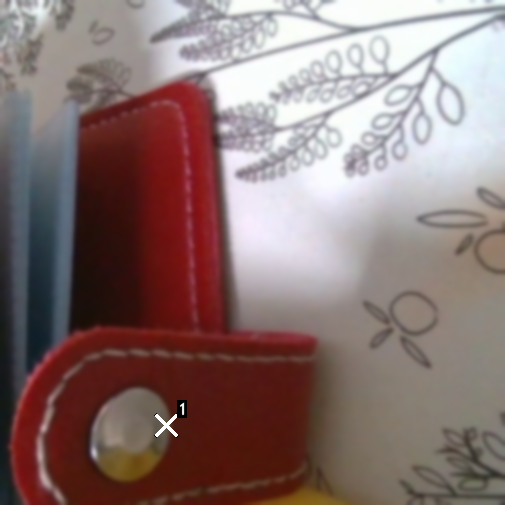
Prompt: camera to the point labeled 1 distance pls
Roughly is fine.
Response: Around 6 cm.

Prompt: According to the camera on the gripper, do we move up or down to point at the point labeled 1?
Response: Up.

